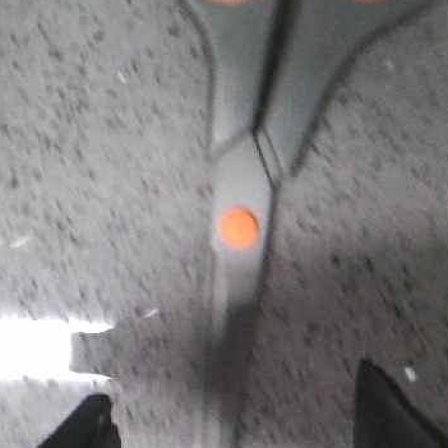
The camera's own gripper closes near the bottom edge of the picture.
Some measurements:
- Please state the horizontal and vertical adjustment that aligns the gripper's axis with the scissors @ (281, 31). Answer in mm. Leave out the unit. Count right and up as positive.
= [10, 70]
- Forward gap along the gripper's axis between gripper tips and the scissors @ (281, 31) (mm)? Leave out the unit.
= 74
